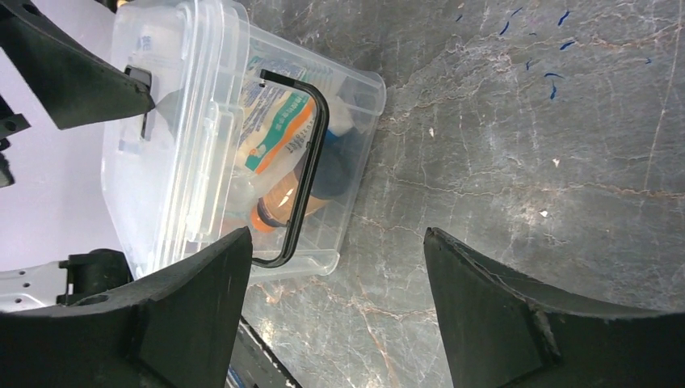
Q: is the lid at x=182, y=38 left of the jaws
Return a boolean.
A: true
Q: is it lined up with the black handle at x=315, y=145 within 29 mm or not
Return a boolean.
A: true
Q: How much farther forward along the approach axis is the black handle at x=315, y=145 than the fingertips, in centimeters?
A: 6.3 cm
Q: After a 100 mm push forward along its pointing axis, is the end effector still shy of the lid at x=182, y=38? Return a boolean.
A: false
